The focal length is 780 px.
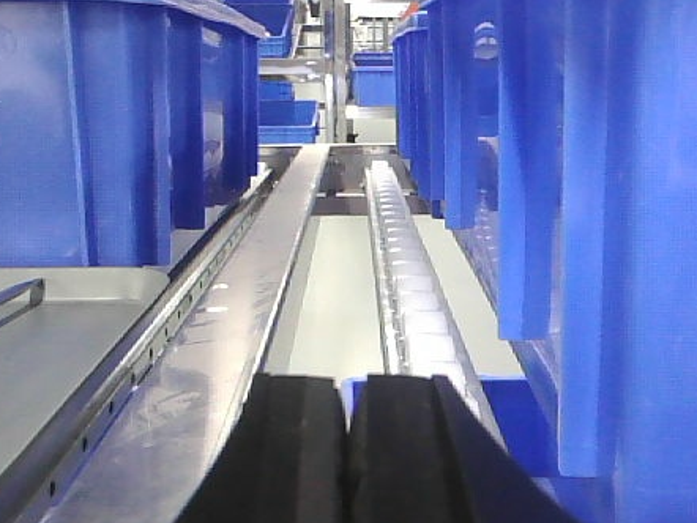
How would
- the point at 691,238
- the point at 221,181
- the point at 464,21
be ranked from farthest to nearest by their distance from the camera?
the point at 221,181
the point at 464,21
the point at 691,238

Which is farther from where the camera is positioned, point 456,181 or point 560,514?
point 456,181

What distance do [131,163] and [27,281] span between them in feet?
0.257

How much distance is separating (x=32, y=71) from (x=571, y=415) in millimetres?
310

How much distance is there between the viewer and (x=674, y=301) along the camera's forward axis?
0.190 m

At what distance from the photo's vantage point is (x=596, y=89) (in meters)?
0.195

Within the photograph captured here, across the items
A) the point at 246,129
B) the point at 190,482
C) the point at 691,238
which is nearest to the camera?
the point at 691,238

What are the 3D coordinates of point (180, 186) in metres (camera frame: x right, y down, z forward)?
(-0.106, -0.048, 0.491)

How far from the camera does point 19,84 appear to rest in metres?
0.391

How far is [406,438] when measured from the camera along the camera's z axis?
3.61 inches

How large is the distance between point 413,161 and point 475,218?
30.7 cm

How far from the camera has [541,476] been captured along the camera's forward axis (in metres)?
0.278

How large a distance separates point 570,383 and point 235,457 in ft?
0.480

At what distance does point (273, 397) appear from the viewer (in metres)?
0.102

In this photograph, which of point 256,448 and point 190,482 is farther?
point 190,482

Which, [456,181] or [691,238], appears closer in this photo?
[691,238]

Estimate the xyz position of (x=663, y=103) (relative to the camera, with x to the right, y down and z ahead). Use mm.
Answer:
(72, -37, 178)

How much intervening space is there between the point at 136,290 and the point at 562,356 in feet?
0.822

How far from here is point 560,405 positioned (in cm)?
22.1

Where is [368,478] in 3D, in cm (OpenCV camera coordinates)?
(0.2, 2.3, 8.3)

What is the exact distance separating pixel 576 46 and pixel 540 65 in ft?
0.238

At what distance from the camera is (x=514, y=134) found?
0.932 feet

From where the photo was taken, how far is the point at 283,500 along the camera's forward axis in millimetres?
81
